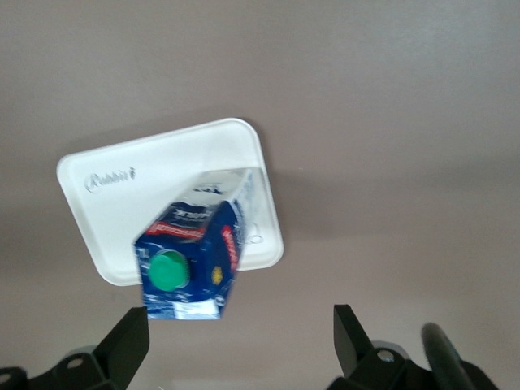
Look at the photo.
**Question:** If you want to line up with the green cap, is it a left or a right move?
**Answer:** Left, as far as I can tell.

**Question:** Along the direction of approach, how far does the green cap lie ahead of the tips?
**Answer:** Approximately 3.4 in.

